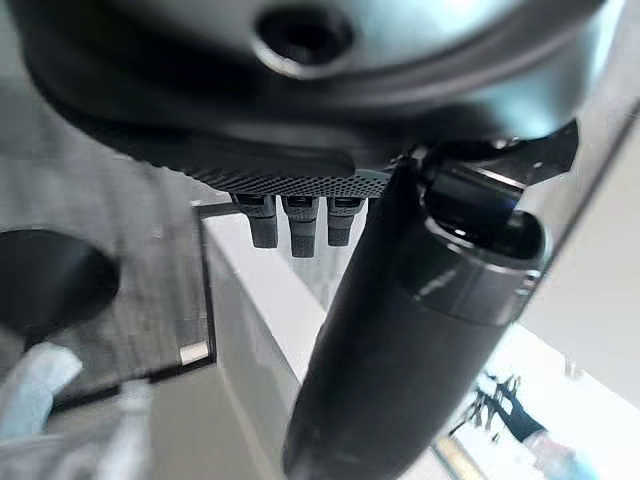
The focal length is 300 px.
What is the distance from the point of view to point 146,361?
2.956 feet

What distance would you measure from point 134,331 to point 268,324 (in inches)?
24.56

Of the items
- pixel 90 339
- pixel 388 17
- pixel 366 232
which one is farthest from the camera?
pixel 90 339

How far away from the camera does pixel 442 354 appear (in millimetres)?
55

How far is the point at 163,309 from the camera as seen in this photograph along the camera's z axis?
86.3 centimetres

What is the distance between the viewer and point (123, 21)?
3.7cm

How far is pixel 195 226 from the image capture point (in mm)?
793

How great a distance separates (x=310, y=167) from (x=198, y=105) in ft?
0.076

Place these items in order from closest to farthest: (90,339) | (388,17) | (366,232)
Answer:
(388,17)
(366,232)
(90,339)

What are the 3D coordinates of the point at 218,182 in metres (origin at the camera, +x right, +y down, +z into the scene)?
(-0.034, -0.021, 0.091)

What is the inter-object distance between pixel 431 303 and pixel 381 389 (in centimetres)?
2.3

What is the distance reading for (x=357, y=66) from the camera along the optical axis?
42 millimetres

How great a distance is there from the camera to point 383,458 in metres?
0.071

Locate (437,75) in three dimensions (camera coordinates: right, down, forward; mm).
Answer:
(14, -24, 42)

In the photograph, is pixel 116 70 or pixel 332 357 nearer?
pixel 116 70

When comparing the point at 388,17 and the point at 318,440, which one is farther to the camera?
the point at 318,440

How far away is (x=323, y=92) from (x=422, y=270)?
0.032m

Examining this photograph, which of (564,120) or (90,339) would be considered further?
(90,339)

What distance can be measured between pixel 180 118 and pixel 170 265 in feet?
2.848

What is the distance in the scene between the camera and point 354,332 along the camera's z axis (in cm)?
6.1

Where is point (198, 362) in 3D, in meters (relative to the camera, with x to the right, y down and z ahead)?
(-0.411, 0.333, 0.922)

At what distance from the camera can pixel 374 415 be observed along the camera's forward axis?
0.214 feet

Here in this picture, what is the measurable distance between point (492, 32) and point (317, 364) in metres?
0.069
